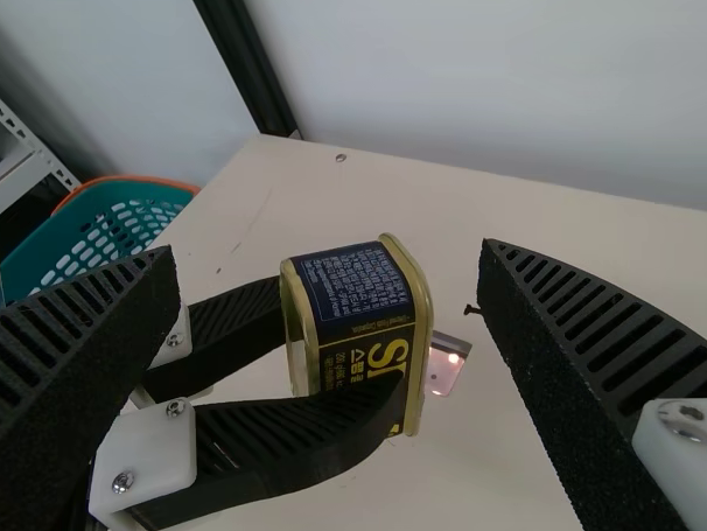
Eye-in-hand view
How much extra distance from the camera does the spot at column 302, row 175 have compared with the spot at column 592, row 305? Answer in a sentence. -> The camera's distance to the spot at column 302, row 175 is greater than its distance to the spot at column 592, row 305 by 499 millimeters.
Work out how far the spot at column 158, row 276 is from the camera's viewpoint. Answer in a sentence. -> From where the picture was taken, the spot at column 158, row 276 is about 109 millimeters away.
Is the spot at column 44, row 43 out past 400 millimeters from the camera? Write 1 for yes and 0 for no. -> 1
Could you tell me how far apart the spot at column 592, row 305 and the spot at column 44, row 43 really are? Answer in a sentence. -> From the spot at column 592, row 305 to the spot at column 44, row 43 it is 1215 millimeters.
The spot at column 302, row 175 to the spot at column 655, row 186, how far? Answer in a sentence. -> The actual distance between the spot at column 302, row 175 and the spot at column 655, row 186 is close to 390 millimeters.
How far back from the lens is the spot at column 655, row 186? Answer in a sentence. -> The depth at the spot at column 655, row 186 is 445 millimeters.
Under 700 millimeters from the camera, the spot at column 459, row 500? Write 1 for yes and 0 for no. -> 1
